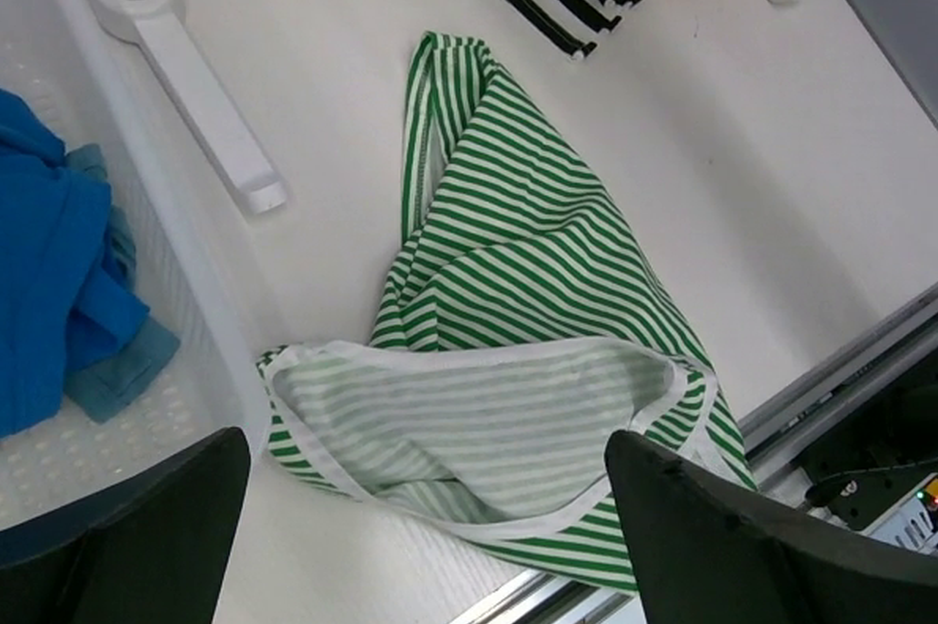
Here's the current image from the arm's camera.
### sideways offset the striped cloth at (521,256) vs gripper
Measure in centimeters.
Right 5.5 centimeters.

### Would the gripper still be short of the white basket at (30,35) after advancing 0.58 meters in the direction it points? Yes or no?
No.

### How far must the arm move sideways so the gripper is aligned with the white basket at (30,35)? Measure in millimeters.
Left 255 millimeters.

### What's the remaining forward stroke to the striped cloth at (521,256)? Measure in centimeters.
Approximately 24.8 centimeters.

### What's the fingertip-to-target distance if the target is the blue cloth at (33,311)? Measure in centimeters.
Approximately 25.6 centimeters.

